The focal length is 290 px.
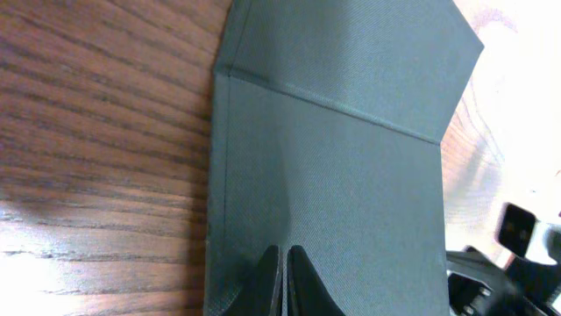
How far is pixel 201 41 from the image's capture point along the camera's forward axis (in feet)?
0.283

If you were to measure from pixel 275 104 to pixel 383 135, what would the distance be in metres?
0.081

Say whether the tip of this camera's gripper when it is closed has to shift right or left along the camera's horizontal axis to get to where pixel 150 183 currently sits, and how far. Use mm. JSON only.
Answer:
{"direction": "left", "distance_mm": 42}

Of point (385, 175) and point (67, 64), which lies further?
point (385, 175)

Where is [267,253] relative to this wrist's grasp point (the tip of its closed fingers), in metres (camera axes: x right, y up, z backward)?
(-0.003, 0.006, 0.011)

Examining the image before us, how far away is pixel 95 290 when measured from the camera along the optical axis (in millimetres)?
95

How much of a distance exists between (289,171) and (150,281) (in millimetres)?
69

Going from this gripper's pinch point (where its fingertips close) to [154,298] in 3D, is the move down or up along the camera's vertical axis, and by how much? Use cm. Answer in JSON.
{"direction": "down", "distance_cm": 2.2}

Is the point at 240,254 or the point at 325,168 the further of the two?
the point at 325,168

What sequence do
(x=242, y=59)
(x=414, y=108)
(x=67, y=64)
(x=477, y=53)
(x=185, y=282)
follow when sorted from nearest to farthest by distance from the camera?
(x=67, y=64), (x=242, y=59), (x=185, y=282), (x=414, y=108), (x=477, y=53)

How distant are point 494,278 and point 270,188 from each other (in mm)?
235

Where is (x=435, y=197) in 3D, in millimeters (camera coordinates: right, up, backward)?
(113, -29, -210)

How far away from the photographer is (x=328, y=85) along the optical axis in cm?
12.5

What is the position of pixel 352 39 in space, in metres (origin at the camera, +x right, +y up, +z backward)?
(0.031, 0.053, -0.125)

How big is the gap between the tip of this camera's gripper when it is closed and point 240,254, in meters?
0.024

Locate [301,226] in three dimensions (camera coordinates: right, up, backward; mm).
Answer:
(9, -31, -131)

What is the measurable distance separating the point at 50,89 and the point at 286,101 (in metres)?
0.073

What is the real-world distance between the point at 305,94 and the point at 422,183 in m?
0.128

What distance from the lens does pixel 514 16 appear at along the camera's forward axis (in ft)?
0.765

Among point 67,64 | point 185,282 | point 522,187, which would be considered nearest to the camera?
point 67,64

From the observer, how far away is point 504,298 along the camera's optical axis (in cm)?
23.6

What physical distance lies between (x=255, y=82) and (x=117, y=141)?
0.048 m

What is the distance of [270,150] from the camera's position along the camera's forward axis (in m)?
0.114

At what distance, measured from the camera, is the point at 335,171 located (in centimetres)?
14.0

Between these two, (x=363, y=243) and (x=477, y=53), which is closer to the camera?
(x=363, y=243)

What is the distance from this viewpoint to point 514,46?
0.847 ft

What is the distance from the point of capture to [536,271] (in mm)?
239
